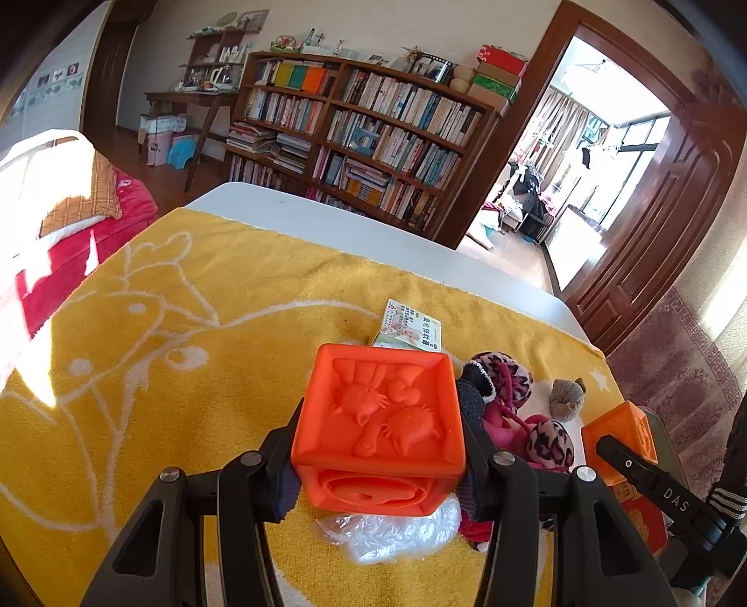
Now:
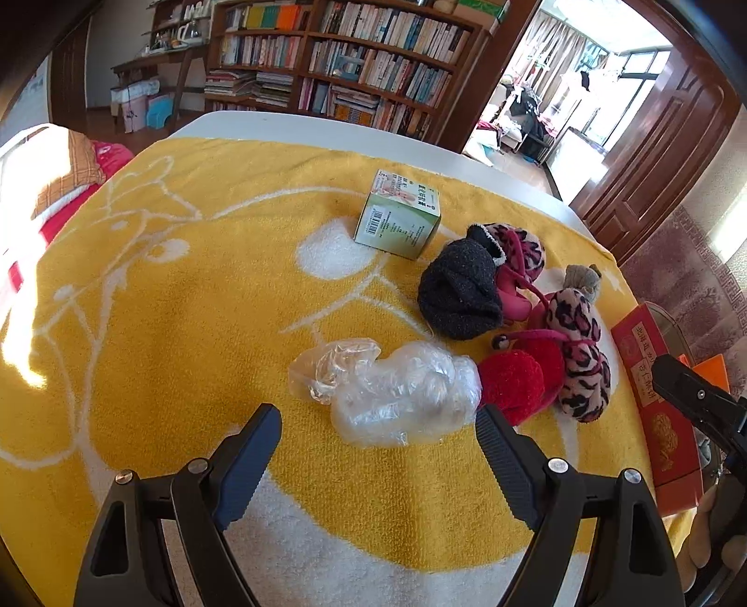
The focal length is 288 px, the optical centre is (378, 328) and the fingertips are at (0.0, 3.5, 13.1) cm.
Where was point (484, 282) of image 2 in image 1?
[473, 426]
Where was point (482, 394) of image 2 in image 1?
[461, 525]
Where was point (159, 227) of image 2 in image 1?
[178, 324]
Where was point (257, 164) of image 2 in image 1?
[273, 264]
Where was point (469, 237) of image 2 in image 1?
[465, 378]
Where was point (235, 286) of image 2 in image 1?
[252, 407]
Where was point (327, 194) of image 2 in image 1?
[337, 309]
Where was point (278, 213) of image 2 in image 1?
[292, 328]
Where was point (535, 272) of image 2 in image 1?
[521, 402]
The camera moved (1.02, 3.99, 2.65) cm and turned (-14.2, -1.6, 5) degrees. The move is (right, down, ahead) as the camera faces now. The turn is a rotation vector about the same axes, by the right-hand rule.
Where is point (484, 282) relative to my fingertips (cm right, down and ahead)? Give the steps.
Match in image 1: (473, 426)
Lens distortion: too large to triangulate
Depth ≈ 15.4 cm
Right of the camera ≈ 6.0 cm
Down from the camera ≈ -2.6 cm
Offset = (right, down, depth) − fingertips = (6.0, -2.6, 15.4) − (0.0, 3.5, 13.1) = (6.0, -6.1, 2.3) cm
Is that point where the fingertips would close? no
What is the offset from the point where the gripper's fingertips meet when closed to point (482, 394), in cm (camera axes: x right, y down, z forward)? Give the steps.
Match in image 1: (461, 525)
Lens distortion: too large to triangulate
Depth ≈ 13.6 cm
Right of the camera ≈ 5.3 cm
Down from the camera ≈ 3.4 cm
Offset = (right, down, depth) − fingertips = (5.3, 3.4, 13.6) − (0.0, 3.5, 13.1) = (5.3, -0.1, 0.5) cm
Is that point where the fingertips would close? no
